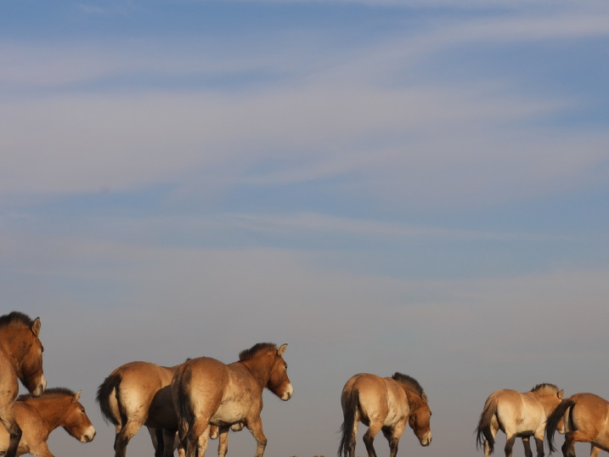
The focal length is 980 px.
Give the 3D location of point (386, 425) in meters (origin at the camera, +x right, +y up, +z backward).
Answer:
(1.72, -4.16, -20.60)

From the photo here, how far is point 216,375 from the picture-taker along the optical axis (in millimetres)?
16129

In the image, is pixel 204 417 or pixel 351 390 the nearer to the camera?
pixel 204 417

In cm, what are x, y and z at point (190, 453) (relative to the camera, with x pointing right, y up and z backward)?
(-184, -362, -1579)

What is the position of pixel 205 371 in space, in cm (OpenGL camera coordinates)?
(-161, -235, -1605)

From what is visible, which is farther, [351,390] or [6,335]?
[351,390]

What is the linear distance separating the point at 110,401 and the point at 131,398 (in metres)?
0.34

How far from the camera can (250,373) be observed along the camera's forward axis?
17813 millimetres

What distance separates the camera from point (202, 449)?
16.8 metres

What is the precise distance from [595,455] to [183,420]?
9756 mm

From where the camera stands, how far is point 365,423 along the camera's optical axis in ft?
64.7

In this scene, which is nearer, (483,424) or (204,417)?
(204,417)

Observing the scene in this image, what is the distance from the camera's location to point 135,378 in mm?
16553

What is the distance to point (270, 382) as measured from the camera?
1881 centimetres

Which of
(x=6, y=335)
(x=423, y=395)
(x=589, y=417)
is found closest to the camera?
(x=6, y=335)

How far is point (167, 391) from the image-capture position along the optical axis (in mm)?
16892

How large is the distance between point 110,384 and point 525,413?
10.3 metres

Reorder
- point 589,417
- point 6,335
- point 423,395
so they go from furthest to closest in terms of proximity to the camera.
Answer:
point 423,395
point 589,417
point 6,335

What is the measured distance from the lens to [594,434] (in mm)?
19000

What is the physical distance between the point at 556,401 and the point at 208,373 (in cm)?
1065

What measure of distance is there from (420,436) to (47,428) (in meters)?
8.83

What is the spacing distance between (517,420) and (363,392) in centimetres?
472

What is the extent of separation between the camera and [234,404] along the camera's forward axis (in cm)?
1657
